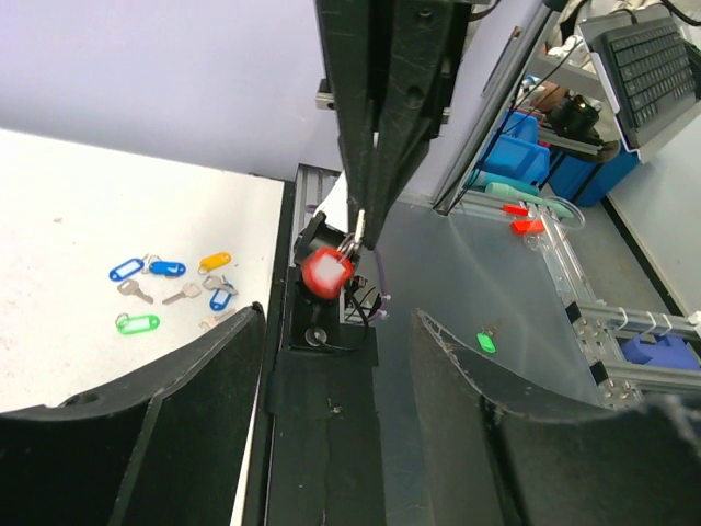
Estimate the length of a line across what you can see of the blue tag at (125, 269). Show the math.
Physical size ≈ 4.8 cm
Opposite edges: (109, 278), (142, 261)
Apparent size = √((142 − 109)² + (278 − 261)²) = 37 px
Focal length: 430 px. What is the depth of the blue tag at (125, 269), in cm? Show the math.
Distance from the camera = focal length × physical size / apparent size = 430 × 4.8 / 37 = 55.8 cm
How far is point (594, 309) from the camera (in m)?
0.772
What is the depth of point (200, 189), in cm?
73.5
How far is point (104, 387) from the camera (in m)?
0.083
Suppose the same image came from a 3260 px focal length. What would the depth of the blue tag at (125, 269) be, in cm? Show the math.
Distance from the camera = focal length × physical size / apparent size = 3260 × 4.8 / 37 = 422.9 cm
